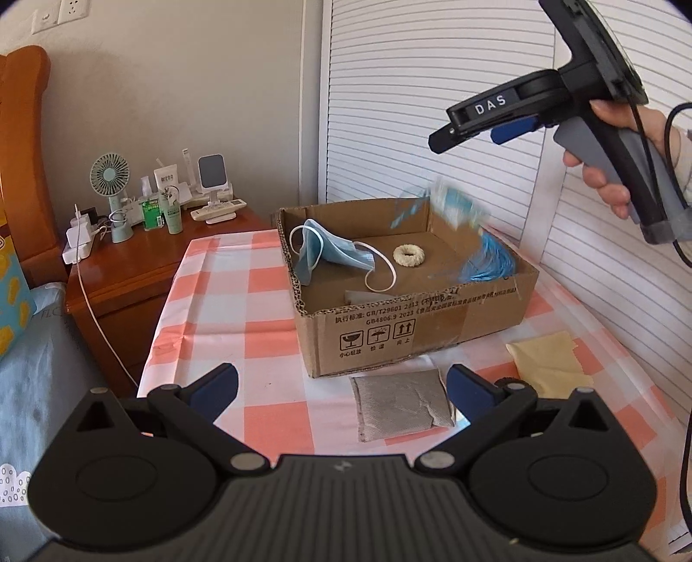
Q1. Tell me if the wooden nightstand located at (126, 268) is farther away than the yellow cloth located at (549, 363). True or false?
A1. True.

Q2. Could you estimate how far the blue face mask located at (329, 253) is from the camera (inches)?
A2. About 15.8 in.

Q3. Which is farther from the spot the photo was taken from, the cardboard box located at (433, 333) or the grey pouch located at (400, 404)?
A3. The cardboard box.

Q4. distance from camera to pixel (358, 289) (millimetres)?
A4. About 374 mm.

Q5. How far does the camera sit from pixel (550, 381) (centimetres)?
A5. About 27.4 cm.

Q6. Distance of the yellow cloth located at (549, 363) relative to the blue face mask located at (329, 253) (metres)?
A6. About 0.296 m.

